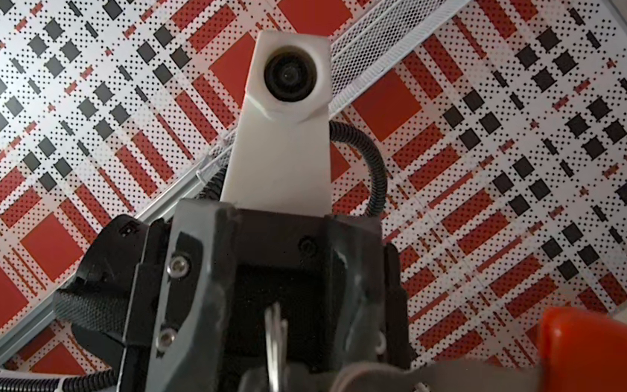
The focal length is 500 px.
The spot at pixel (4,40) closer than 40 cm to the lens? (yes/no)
No.
